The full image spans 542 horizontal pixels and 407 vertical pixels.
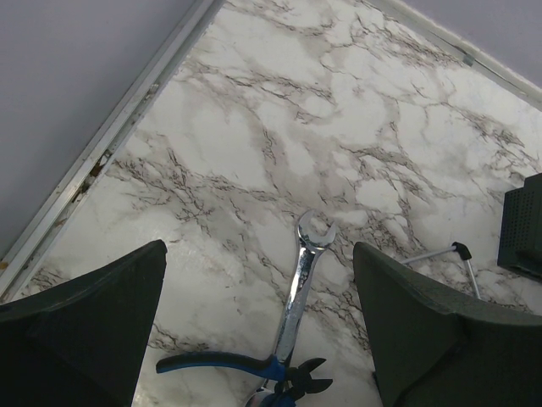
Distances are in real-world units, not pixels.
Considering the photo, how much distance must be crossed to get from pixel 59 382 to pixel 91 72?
0.311 meters

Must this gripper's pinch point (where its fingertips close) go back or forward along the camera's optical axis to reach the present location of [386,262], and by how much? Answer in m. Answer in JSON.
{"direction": "back", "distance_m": 0.035}

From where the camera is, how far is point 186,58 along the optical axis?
1.193 ft

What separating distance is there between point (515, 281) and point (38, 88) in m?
0.534

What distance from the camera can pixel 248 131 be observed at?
36.1cm

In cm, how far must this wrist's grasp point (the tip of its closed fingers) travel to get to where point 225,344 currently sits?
19.3

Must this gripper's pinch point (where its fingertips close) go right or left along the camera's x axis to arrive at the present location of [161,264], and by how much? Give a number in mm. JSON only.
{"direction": "left", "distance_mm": 42}

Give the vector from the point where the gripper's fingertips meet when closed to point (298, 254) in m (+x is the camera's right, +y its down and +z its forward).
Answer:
(0.032, 0.030, 0.193)

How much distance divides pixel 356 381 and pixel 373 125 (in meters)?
0.284

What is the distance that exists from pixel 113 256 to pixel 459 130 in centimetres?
43.6

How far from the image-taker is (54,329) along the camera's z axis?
0.074 metres

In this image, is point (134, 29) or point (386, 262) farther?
point (134, 29)

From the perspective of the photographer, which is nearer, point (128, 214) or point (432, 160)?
point (128, 214)

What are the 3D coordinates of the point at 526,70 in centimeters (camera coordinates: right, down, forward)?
(36.9, -20.0, 47.9)

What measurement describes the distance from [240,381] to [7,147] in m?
0.277

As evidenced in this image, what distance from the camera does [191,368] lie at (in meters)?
0.294

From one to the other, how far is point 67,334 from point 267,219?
26.8cm

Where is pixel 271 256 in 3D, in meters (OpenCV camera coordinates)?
(-0.002, 0.049, 0.335)

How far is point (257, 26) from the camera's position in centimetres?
39.5

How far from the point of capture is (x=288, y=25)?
0.405 meters

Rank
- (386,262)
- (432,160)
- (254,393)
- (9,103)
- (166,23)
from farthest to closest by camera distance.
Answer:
(432,160), (166,23), (254,393), (9,103), (386,262)

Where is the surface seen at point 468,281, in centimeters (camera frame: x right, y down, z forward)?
(22.7, 8.6, 38.2)

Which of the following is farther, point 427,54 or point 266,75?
point 427,54

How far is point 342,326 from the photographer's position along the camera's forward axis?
33.6cm

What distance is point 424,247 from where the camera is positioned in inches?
14.93

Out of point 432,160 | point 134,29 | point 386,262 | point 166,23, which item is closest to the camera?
point 386,262

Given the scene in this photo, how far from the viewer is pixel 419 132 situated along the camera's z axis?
41.6 centimetres
